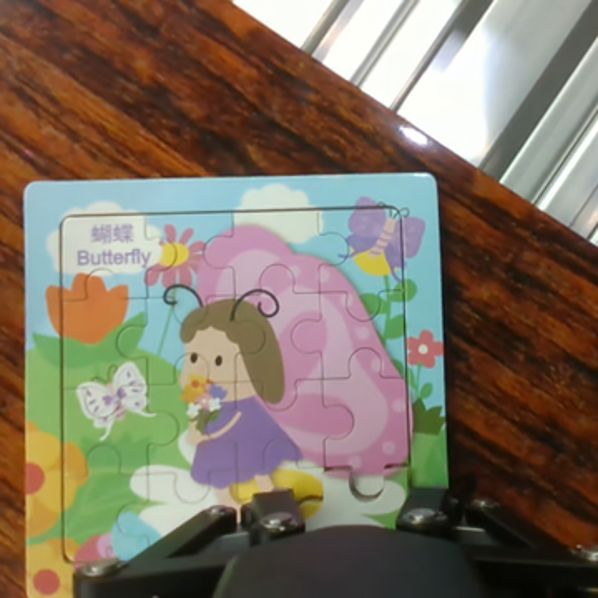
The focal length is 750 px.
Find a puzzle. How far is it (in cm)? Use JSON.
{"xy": [235, 309], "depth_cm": 26.9}
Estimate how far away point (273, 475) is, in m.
0.265
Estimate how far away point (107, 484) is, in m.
0.264
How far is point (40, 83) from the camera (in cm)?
27.8
